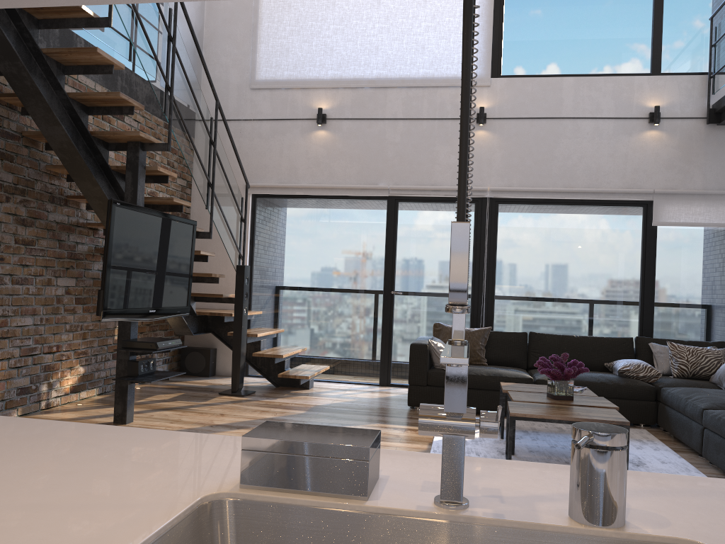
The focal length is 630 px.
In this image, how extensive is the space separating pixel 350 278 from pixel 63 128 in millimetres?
3472

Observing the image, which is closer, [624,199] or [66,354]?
[66,354]

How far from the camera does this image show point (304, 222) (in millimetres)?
6956

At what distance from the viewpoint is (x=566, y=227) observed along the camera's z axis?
6499 millimetres

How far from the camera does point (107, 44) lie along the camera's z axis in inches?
219

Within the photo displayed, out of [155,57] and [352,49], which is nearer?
[155,57]

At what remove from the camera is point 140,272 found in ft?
14.0

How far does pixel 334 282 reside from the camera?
6884 millimetres

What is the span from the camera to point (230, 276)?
23.0 feet

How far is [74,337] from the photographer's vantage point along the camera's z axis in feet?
16.8

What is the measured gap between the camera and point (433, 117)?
6.67 meters

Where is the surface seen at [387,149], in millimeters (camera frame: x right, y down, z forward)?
(270, -1416, 6746)

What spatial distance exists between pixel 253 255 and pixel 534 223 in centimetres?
307

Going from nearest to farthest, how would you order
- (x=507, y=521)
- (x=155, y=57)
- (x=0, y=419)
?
(x=507, y=521)
(x=0, y=419)
(x=155, y=57)

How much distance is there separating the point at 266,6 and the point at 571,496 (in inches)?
280

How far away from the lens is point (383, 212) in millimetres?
6808

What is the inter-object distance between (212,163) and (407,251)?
7.90ft

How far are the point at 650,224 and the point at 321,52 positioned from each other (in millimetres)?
3913

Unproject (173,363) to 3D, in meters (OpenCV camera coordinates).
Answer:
(-2.06, 0.90, 6.86)

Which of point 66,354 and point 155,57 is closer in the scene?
point 155,57

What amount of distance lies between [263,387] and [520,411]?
3.27 meters

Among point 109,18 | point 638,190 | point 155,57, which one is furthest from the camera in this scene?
point 638,190

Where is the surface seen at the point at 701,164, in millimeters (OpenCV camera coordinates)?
(3359, -1157, 6212)
